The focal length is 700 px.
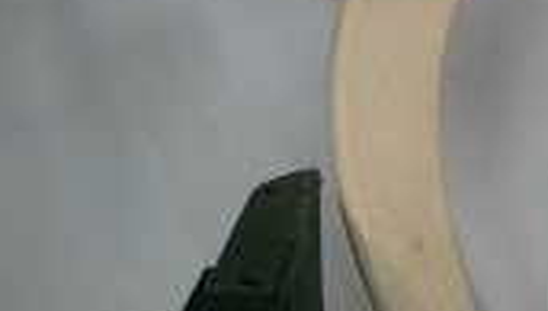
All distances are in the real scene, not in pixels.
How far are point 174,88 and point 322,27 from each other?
40mm

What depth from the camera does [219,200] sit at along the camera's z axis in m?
0.153

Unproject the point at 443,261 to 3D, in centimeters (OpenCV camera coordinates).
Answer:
(2.3, 1.4, 9.3)

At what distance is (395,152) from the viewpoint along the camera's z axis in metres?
0.099

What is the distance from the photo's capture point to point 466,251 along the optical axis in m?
0.137

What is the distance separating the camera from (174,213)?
0.153 meters

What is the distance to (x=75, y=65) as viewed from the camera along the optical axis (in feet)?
0.597

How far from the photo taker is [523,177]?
145mm

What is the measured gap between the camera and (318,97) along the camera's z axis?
165 mm

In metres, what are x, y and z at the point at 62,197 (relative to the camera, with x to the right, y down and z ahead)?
(-0.045, 0.009, 0.160)

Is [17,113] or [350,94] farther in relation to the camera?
[17,113]

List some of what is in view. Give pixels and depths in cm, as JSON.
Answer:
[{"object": "cream shoulder bar", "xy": [408, 229], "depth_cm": 9.5}]

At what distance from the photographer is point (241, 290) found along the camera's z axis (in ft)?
0.242

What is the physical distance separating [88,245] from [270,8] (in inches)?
2.98

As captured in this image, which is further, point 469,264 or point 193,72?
point 193,72

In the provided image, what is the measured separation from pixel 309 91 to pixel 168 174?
1.49 inches

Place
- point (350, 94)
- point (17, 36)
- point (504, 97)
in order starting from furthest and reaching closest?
point (17, 36) > point (504, 97) > point (350, 94)

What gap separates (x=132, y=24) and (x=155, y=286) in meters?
0.076
